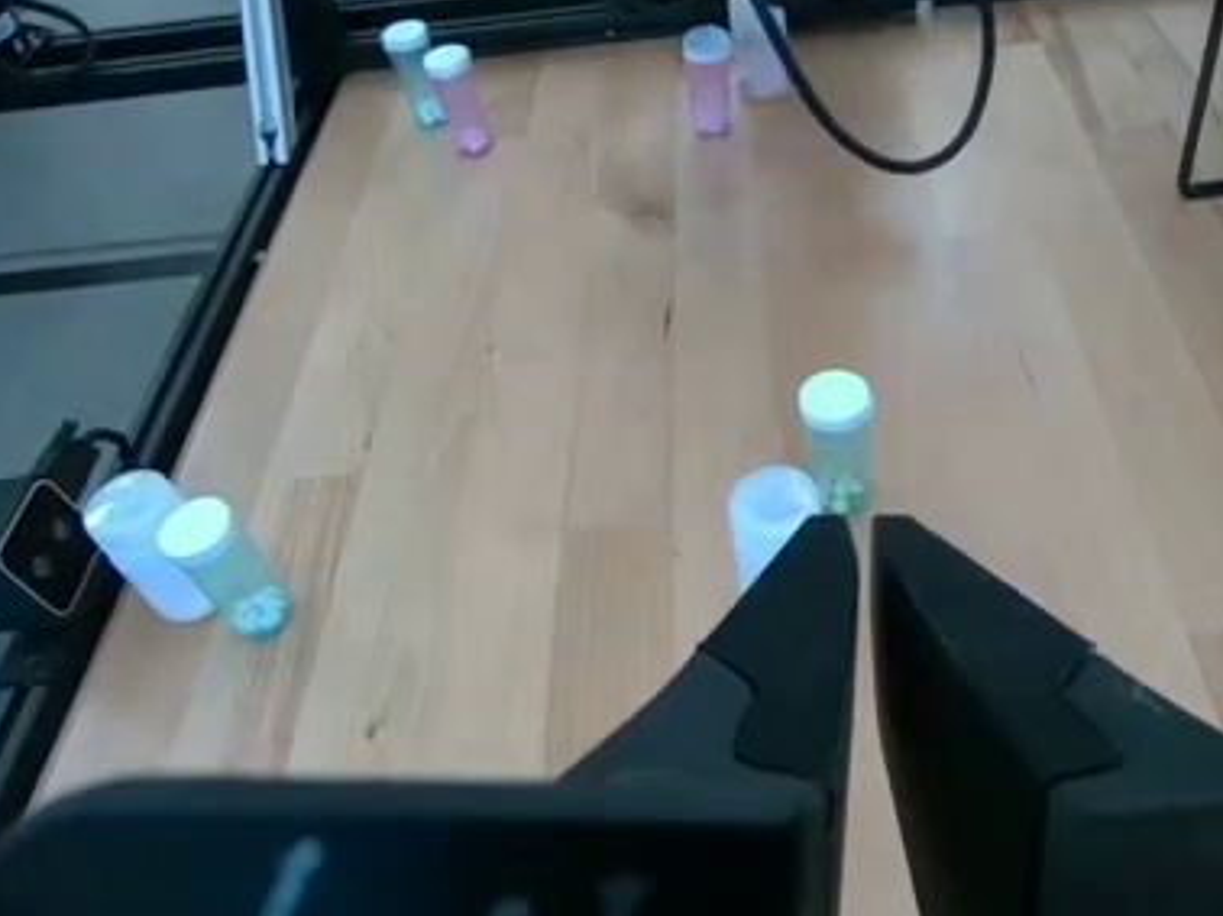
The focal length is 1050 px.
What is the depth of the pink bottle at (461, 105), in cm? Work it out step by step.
Actual span ≈ 6.8 cm
Edges: (441, 45), (477, 153)
Span in the image = √((477 - 441)² + (153 - 45)²) = 114 px
Depth = focal length · actual span / span in the image = 1050 · 6.8 / 114 = 62.6 cm
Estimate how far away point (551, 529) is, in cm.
44.1
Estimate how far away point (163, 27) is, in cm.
83.7
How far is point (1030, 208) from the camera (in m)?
0.56
